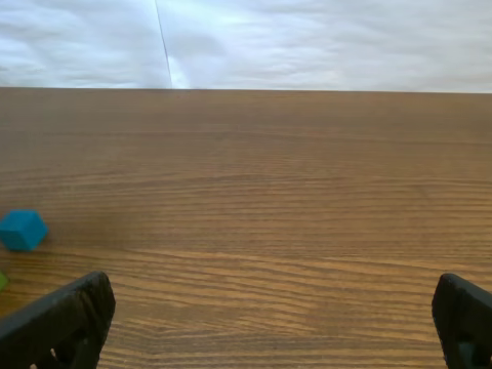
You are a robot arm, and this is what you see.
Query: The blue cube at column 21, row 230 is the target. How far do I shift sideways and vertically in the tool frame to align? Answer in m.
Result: left: 0.228, down: 0.101
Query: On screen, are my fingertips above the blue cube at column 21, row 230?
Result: no
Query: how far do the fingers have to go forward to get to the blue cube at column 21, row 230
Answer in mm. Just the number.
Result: 168
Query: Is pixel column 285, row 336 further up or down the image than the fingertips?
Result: down
